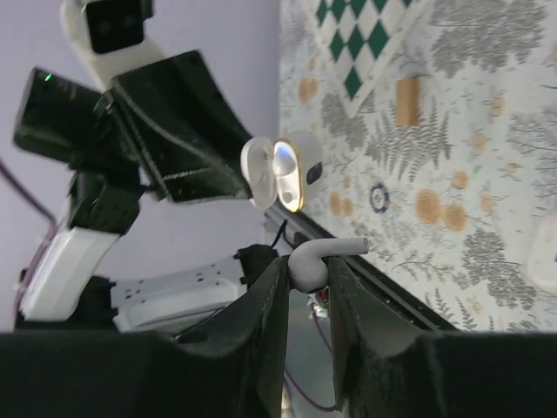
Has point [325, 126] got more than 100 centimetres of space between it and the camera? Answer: no
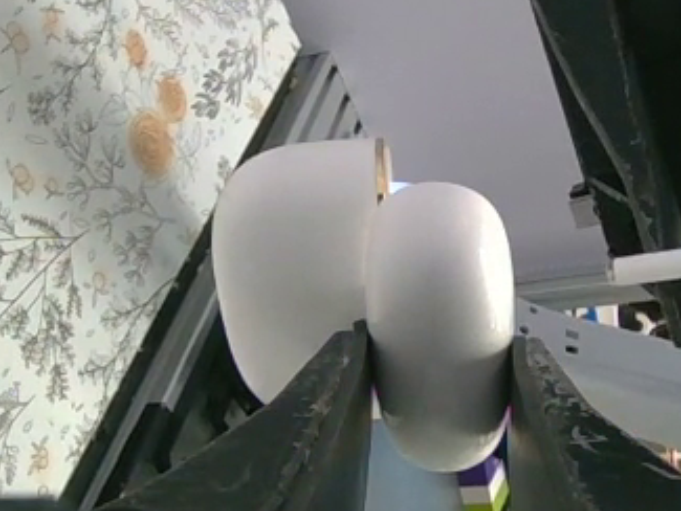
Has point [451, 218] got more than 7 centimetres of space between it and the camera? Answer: yes
